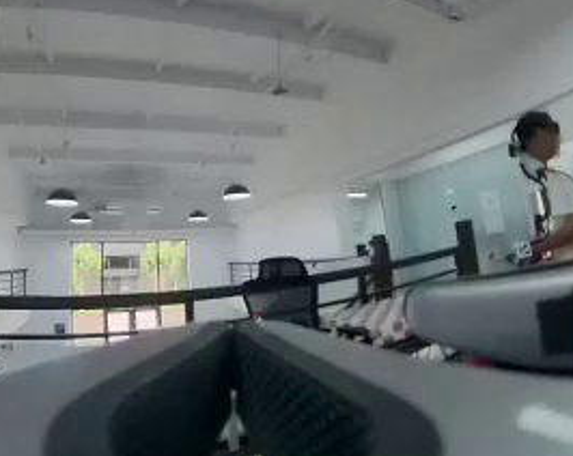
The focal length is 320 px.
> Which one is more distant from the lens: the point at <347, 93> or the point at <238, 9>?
That's the point at <347, 93>.
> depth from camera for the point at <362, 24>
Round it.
328cm or so.
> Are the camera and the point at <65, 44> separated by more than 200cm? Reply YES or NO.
YES
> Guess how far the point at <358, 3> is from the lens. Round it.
Maybe 287cm.
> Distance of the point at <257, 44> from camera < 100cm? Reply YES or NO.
NO
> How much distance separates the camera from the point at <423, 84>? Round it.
Looks like 371cm.
